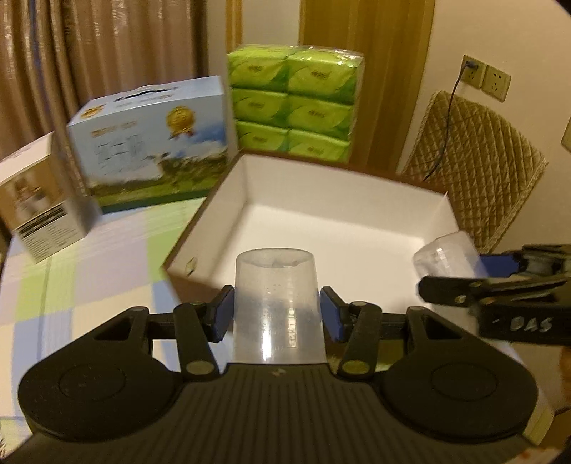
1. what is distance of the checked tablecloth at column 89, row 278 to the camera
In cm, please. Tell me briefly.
34.7 cm, roughly.
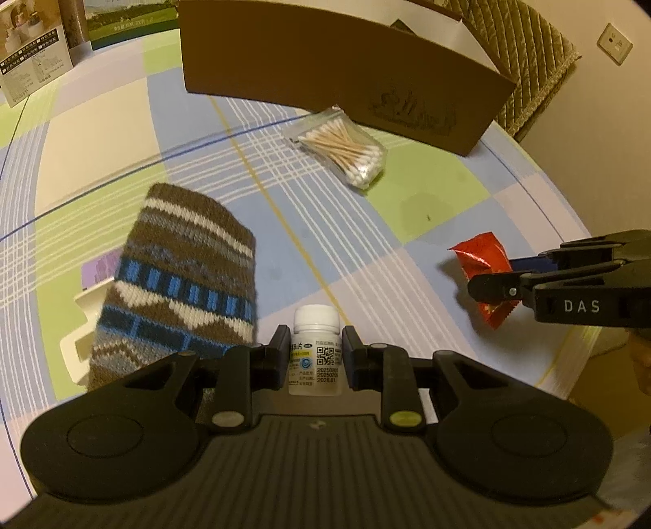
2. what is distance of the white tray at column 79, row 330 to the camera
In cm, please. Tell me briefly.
13.9 cm, roughly.
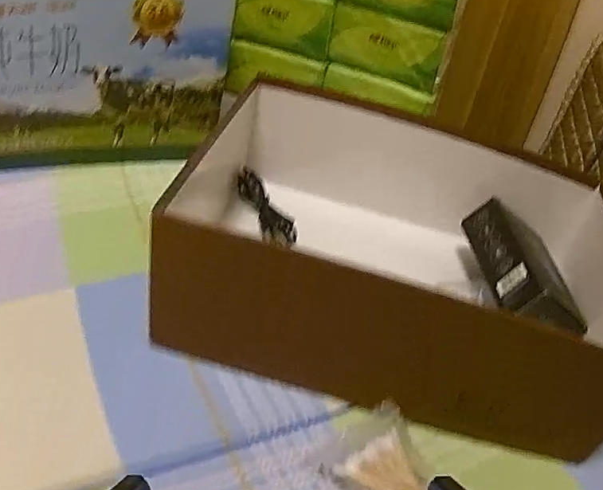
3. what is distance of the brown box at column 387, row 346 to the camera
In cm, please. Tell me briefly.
36.3 cm, roughly.
